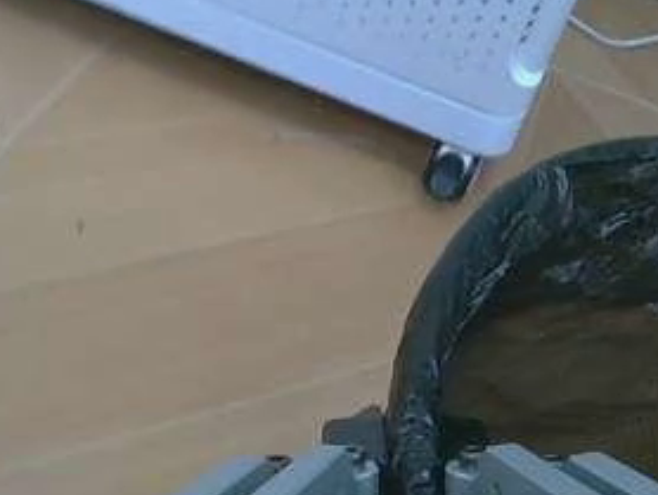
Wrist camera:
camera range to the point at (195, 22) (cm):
77.8
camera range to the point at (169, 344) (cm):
65.7
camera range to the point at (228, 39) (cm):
77.7
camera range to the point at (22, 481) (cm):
57.2
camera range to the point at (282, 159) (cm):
80.4
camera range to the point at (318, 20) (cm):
73.6
